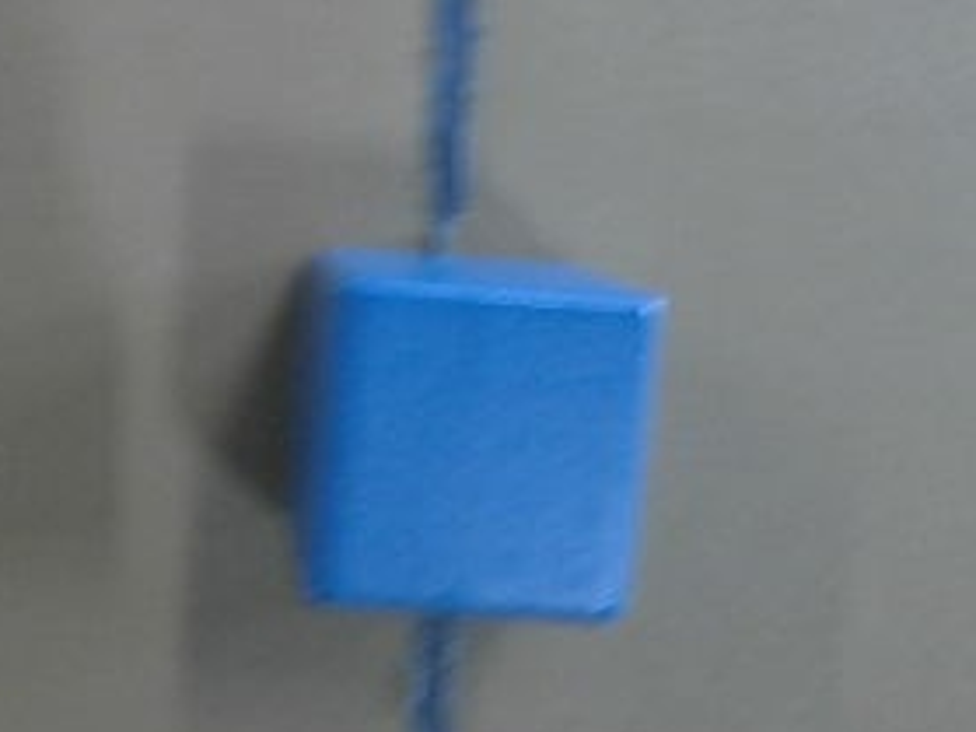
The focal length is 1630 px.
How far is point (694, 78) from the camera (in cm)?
29.6
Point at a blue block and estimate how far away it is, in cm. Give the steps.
Location: (477, 404)
Edge pixels: (305, 424), (647, 450)
Size in pixels = √((647 - 305)² + (450 - 424)²) = 343 px
Actual size ≈ 5.3 cm
Depth = focal length · actual size / size in pixels = 1630 · 5.3 / 343 = 25.2 cm
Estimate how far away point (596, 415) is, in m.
0.249
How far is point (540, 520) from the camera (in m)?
0.251
